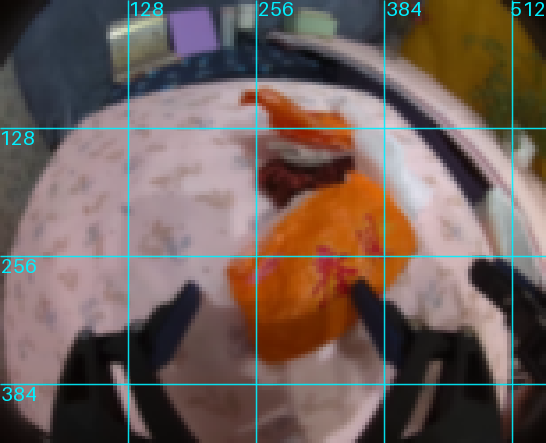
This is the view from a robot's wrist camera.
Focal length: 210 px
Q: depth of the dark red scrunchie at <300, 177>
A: It's 160 millimeters away.
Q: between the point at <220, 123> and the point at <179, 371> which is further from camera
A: That would be the point at <220, 123>.
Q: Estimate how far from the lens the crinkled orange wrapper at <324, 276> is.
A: 110 millimeters, roughly.
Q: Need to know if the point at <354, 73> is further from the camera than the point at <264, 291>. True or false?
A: true
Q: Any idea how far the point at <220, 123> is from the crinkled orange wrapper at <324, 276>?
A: I get 210 millimeters.
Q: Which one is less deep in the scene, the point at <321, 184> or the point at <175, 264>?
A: That's the point at <175, 264>.
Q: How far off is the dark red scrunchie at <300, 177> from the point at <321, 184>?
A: Around 17 millimeters.
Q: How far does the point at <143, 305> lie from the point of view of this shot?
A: That's 119 millimeters.
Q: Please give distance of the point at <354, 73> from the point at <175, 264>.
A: roughly 776 millimeters
